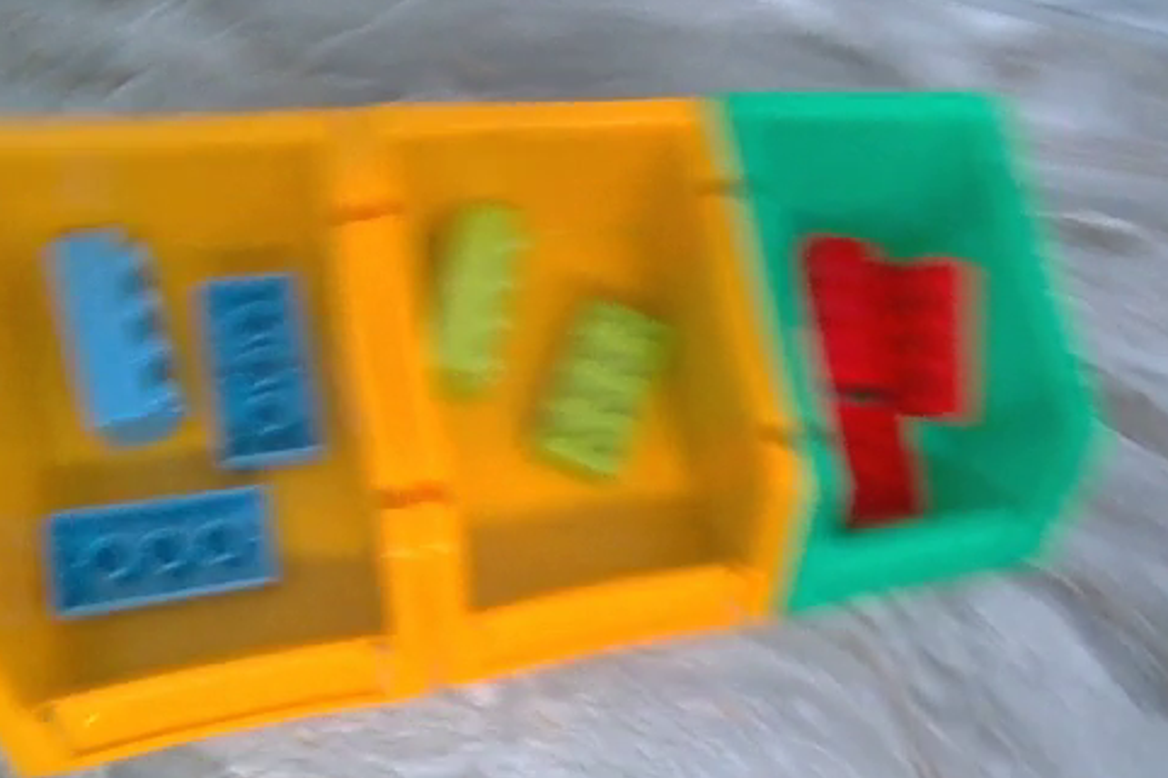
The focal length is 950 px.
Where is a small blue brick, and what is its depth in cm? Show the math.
Position in the image: (122, 556)
Endpoints: (152, 501), (168, 602)
Apparent size = √((168 - 152)² + (602 - 501)²) = 102 px
True size ≈ 3.3 cm
Distance = focal length × true size / apparent size = 950 × 3.3 / 102 = 30.7 cm
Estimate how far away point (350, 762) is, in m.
0.326
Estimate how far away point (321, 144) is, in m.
0.285
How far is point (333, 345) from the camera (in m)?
0.339
